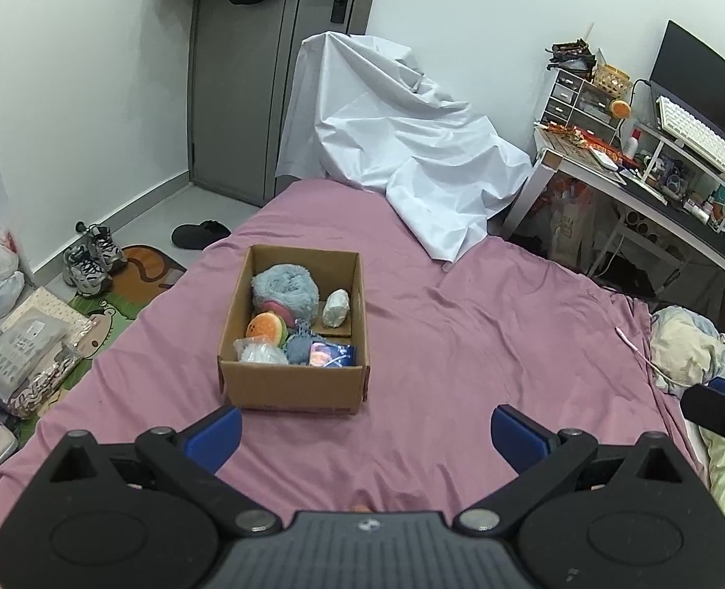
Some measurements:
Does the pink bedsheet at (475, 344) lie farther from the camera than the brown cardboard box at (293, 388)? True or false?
true
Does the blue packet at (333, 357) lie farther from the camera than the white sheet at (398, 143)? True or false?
false
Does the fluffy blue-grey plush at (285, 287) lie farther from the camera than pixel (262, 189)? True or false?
false
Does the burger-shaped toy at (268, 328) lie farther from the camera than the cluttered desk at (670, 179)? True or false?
false
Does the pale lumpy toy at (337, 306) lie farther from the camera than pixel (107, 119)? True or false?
false
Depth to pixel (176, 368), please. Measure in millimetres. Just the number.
439
